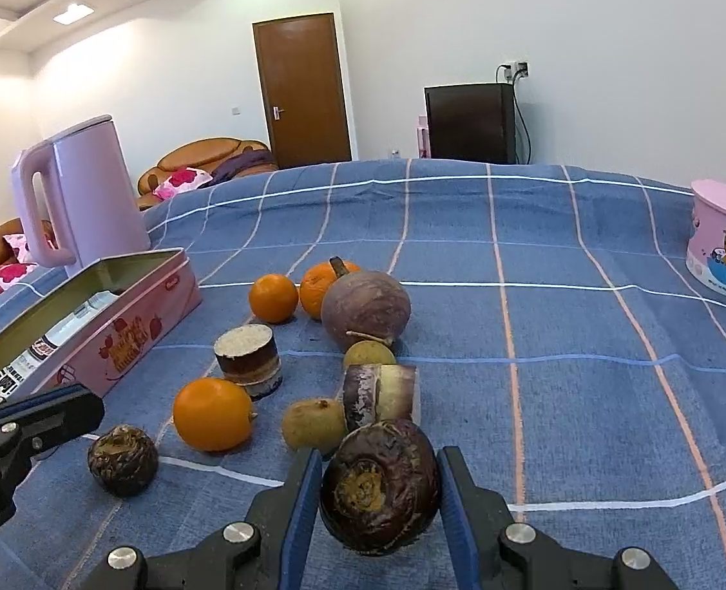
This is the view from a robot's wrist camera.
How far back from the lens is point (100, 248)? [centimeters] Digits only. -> 44.3
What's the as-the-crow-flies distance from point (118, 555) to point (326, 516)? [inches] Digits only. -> 2.4
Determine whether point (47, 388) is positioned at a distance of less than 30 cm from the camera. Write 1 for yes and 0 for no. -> 1
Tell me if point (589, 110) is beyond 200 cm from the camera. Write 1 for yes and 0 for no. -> 0
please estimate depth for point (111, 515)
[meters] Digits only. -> 0.136
